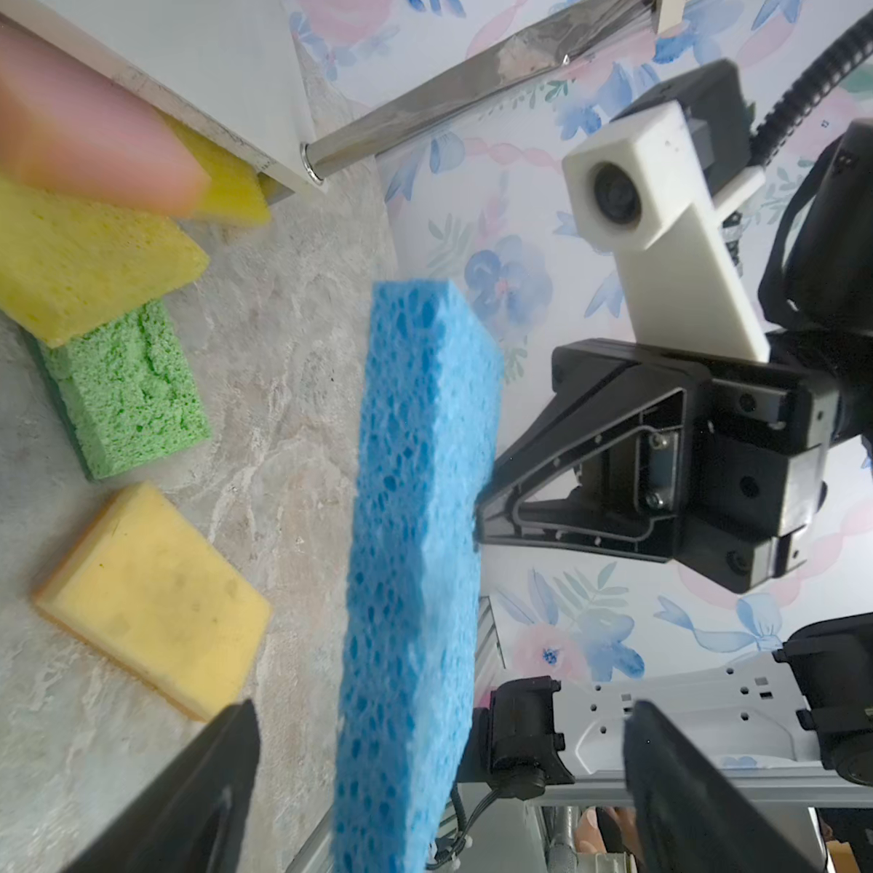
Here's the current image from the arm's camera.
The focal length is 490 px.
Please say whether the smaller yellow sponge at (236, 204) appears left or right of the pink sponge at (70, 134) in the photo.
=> right
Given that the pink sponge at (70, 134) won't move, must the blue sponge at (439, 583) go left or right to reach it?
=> left
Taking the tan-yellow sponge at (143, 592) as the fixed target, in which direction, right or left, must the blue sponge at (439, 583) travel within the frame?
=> left
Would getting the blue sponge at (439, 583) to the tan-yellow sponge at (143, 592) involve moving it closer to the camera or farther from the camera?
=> farther
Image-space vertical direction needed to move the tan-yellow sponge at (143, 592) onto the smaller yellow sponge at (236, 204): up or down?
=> up
